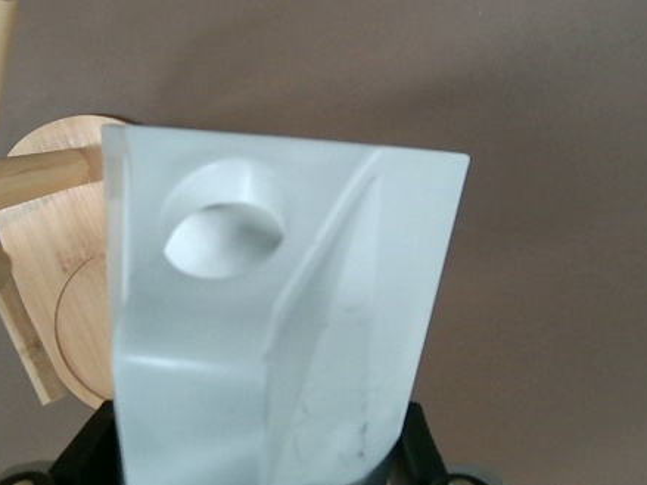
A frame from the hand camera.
(1) Relative to the point at (145, 434), how far back does the point at (439, 302) sit?
A) 17.0 centimeters B) 30.9 centimeters
Solution: B) 30.9 centimeters
(2) Tell me how far it is between the point at (145, 434) and the point at (550, 462).
A) 22.2 centimeters B) 42.0 centimeters
Solution: B) 42.0 centimeters
(3) I'd like the distance from the camera to the point at (550, 462).
A) 67.2 centimeters B) 29.6 centimeters C) 44.6 centimeters
Solution: C) 44.6 centimeters
(4) How far into the scene is the point at (454, 62), counting from the camera?
A) 24.3 centimeters B) 37.9 centimeters C) 15.6 centimeters D) 10.0 centimeters
Solution: B) 37.9 centimeters
(5) Checking: how far is the point at (301, 277) from my camera right now?
A) 4.7 centimeters B) 17.1 centimeters C) 7.2 centimeters D) 11.1 centimeters
Solution: D) 11.1 centimeters
